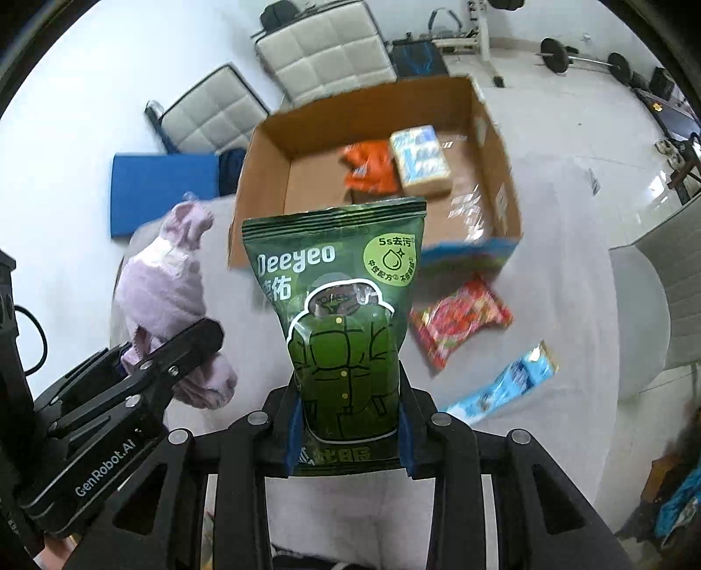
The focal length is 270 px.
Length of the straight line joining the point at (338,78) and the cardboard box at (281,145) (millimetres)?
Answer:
592 millimetres
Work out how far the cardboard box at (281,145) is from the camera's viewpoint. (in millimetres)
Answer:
397 millimetres
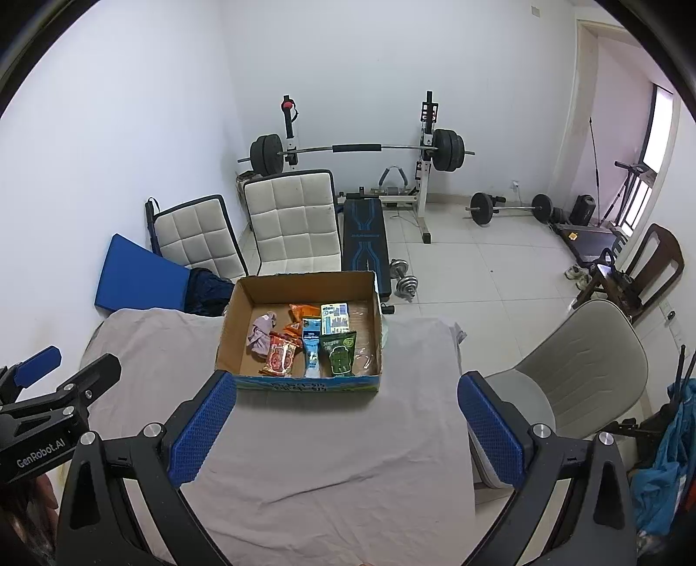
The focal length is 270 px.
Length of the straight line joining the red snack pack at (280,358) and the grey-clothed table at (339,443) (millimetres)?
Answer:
217 millimetres
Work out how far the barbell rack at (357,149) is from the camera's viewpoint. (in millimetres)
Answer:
1624 millimetres
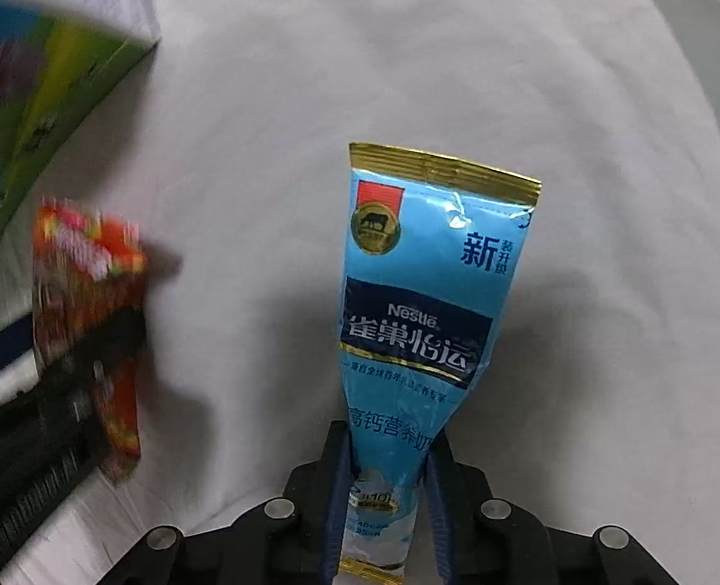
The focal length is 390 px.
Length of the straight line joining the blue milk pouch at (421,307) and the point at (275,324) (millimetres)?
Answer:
83 millimetres
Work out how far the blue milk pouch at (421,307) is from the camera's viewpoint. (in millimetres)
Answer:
83 millimetres
